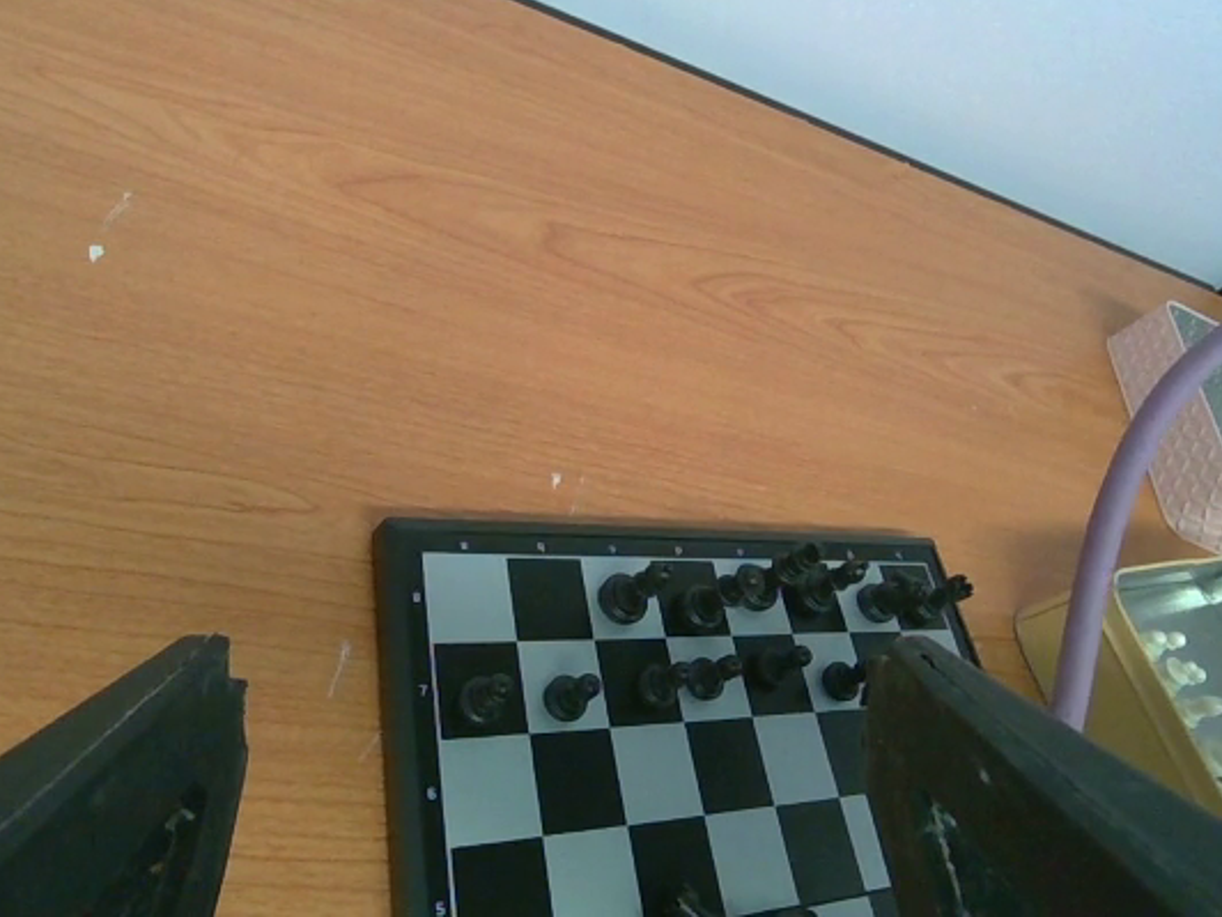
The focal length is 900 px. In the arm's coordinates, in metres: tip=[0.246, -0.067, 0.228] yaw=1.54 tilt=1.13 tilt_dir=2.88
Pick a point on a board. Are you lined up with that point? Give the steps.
Board: pixel (506, 780)
Going straight down, the gripper lands at: (228, 908)
Gap right in the image ≈ 0.079 m
Gap up in the image ≈ 0.038 m
Image right, in the arm's axes = (cos(yaw), sin(yaw)) = (cos(1.54), sin(1.54)) = (0.031, 1.000)
Image up, in the arm's axes = (-sin(yaw), cos(yaw)) = (-1.000, 0.031)
Move = gap right × image right + gap up × image up = 0.079 × (0.031, 1.000) + 0.038 × (-1.000, 0.031) = (-0.036, 0.080) m
Target = tip + move = (0.246, -0.067) + (-0.036, 0.080) = (0.210, 0.013) m
Distance to move = √((-0.036)² + 0.080²) = 0.088 m
Lined up (within 0.02 m)? 0.088 ≥ 0.02, so no
